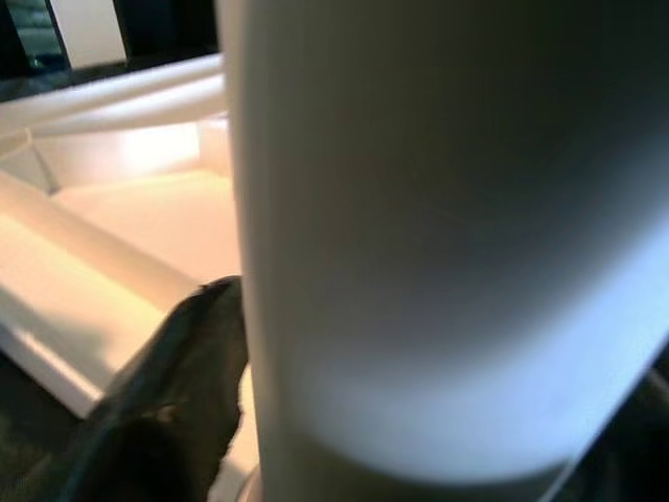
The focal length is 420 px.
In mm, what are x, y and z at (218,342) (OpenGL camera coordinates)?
(-19, -16, -69)

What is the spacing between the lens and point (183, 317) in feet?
0.231

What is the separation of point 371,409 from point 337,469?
1.3 cm

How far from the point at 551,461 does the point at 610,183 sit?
0.040 meters

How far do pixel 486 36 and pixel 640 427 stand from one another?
2.17 inches

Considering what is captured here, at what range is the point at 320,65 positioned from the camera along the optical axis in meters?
0.043

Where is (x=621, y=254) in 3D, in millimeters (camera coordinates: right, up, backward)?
(33, -1, -48)

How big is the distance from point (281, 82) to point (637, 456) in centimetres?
6.6

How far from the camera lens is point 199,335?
68 millimetres

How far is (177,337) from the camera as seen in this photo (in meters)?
0.067

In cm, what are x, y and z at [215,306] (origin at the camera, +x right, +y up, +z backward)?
(-2.0, -1.1, -7.4)

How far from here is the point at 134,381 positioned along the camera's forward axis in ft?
0.198

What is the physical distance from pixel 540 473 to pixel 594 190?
0.041 m

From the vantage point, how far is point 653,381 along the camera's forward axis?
0.196ft

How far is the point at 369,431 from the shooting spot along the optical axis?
5.6 cm

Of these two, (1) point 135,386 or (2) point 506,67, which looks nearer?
(2) point 506,67

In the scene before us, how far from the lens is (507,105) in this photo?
0.041 meters

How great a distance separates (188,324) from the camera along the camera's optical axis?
69mm
